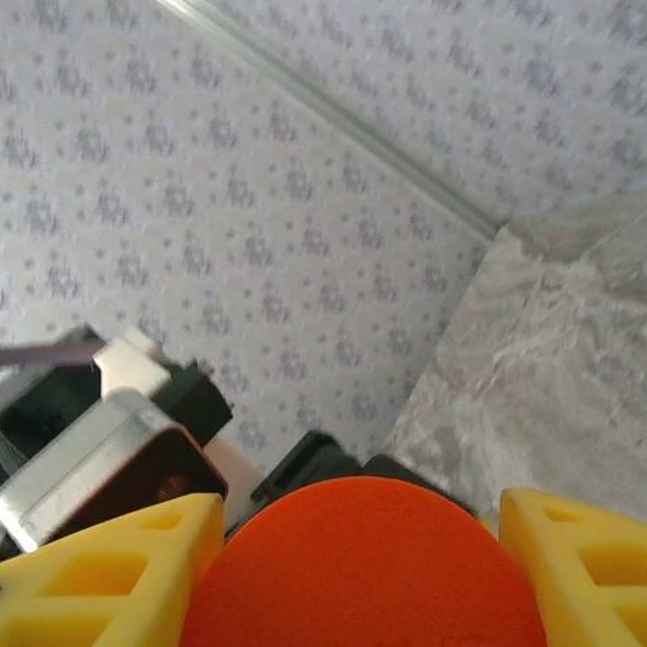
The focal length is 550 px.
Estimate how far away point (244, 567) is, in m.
0.07
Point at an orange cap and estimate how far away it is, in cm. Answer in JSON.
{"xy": [360, 562], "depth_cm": 7.2}
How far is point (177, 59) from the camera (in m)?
0.76
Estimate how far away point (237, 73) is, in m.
0.78
